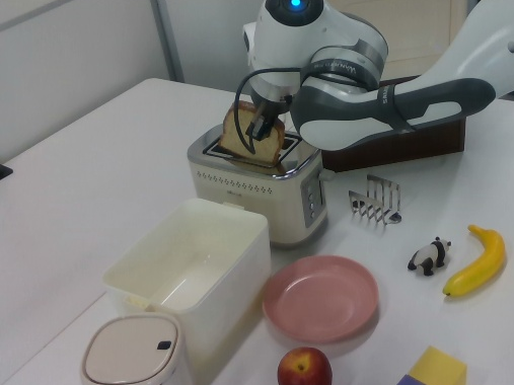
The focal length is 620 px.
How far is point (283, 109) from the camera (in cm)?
93.9
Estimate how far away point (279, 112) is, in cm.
94.4
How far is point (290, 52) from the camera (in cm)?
77.6
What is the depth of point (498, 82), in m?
0.67
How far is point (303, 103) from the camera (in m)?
0.75
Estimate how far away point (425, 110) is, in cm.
69.6
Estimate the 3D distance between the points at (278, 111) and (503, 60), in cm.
39.0
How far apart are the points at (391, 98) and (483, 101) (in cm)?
10.1
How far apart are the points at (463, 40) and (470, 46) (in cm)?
1.3
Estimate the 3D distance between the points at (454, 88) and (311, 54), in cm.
21.5
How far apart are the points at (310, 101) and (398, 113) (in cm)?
11.0
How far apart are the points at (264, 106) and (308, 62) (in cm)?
13.9
